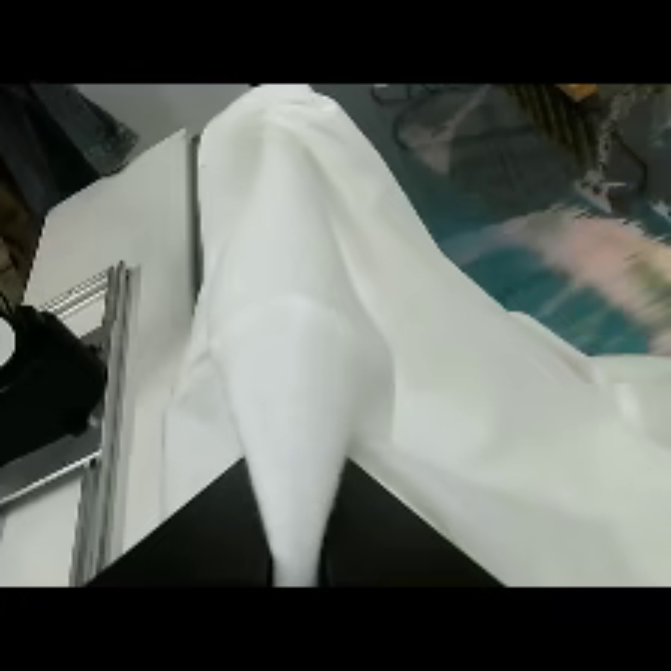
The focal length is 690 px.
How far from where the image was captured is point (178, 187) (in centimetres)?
92.3

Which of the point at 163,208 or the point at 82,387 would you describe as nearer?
the point at 82,387

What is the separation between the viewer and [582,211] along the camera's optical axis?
508mm

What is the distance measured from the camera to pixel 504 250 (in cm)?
53.8

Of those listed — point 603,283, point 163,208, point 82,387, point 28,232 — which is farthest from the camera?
point 28,232

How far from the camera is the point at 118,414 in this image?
627mm

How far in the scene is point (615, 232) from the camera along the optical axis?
47.9 cm

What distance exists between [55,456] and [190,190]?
17.35 inches

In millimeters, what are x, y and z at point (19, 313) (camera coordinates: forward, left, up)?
(600, 236, 52)

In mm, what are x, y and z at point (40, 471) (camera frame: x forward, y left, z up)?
(595, 216, -86)

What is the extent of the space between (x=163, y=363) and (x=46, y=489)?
0.504 ft

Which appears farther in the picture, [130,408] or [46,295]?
[46,295]

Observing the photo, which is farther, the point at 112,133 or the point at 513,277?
the point at 112,133

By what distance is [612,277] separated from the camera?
46.0 cm

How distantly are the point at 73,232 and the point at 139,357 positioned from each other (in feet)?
1.364

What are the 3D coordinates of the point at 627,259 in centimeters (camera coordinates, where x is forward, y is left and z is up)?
(46.1, -22.5, 7.6)

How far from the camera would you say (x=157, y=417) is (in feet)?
1.977

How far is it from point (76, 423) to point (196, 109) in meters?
0.673

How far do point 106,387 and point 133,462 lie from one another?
10.1 centimetres

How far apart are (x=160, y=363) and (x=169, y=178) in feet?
1.325

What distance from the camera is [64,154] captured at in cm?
141.1

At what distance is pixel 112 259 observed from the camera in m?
0.877

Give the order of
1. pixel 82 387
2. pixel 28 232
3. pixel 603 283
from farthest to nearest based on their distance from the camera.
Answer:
pixel 28 232 > pixel 82 387 > pixel 603 283
